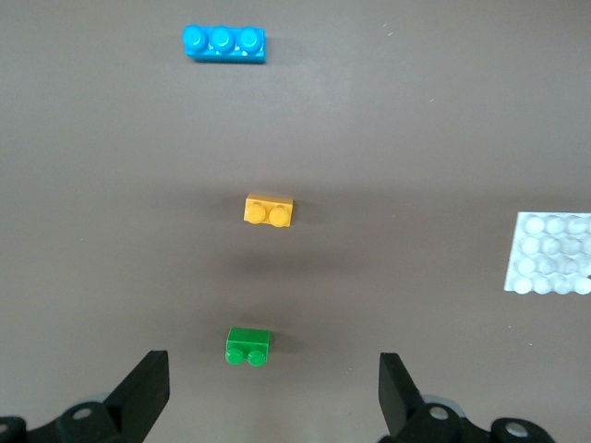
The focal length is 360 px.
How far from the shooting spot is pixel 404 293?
55.5cm

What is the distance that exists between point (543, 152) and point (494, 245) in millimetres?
146

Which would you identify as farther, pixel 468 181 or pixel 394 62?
pixel 468 181

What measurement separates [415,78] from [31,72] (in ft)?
1.633

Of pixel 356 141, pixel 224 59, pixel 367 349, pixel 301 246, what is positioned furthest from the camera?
pixel 367 349

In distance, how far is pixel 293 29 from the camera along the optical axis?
17.77 inches

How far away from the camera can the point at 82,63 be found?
45.6cm

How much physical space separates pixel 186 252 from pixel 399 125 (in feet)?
1.159

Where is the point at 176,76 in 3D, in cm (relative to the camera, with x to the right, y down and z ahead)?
(-15.8, -19.5, 46.3)

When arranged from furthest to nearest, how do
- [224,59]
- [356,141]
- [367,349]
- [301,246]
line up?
1. [367,349]
2. [301,246]
3. [356,141]
4. [224,59]

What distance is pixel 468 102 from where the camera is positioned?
481mm

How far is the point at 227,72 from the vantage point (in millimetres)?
464

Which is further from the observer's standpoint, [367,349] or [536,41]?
[367,349]

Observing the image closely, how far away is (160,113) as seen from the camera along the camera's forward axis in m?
0.475

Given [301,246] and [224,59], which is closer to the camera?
[224,59]

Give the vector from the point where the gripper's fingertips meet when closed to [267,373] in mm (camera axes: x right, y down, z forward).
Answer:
(-41, 182, 424)

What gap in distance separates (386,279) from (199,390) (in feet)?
1.181

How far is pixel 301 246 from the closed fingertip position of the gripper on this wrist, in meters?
0.368

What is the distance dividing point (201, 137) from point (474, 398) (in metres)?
0.616

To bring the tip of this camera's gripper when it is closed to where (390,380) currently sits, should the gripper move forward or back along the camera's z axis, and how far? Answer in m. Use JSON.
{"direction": "back", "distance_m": 0.033}

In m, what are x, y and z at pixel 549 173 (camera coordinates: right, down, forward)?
(0.362, -0.076, 0.511)

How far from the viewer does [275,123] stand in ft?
1.584

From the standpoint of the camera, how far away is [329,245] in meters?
0.531

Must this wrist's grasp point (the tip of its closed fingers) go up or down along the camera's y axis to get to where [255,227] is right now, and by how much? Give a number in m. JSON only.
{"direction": "up", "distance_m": 0.059}

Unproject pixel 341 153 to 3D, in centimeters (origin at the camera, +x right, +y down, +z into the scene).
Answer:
(5.9, -10.0, 49.6)

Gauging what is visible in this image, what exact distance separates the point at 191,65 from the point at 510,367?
68.1 centimetres

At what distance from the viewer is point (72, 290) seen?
540 millimetres
